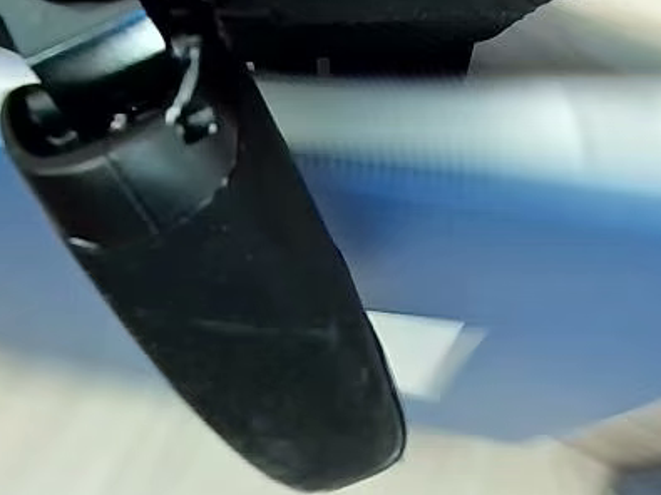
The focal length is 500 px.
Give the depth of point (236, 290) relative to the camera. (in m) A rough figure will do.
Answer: 0.06 meters
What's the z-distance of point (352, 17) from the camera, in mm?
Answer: 64 millimeters
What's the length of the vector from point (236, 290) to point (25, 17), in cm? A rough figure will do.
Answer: 4 centimeters
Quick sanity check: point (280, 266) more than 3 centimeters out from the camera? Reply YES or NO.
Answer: YES
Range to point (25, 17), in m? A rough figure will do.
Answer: 0.05 meters
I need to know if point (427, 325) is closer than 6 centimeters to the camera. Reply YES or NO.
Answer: NO
